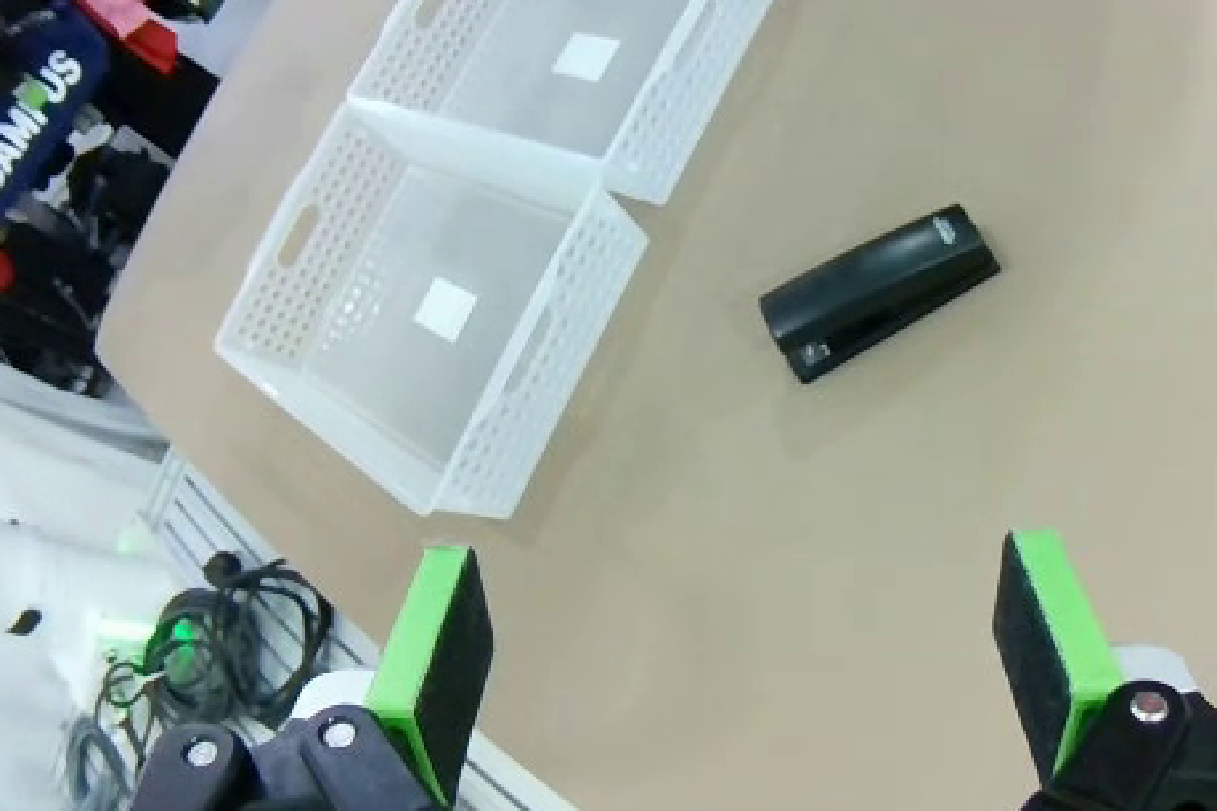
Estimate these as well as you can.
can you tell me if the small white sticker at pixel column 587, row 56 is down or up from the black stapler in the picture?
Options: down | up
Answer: up
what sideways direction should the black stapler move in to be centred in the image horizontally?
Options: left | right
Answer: left
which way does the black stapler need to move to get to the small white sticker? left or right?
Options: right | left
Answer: left
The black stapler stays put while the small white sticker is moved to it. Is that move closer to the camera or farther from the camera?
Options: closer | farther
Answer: closer
